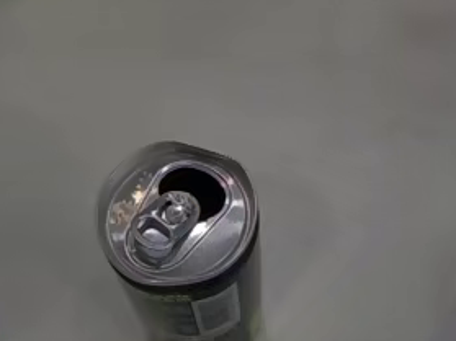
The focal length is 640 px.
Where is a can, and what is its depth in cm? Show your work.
Pixel: (185, 252)
Edge pixels: (107, 259), (259, 254)
Size in the image = sqrt((259 - 107)^2 + (259 - 254)^2) = 152 px
Actual size ≈ 5.0 cm
Distance = focal length * actual size / size in the image = 640 * 5.0 / 152 = 21.1 cm
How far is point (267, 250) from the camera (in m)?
0.312
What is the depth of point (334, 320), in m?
0.292
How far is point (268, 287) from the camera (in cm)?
30.1
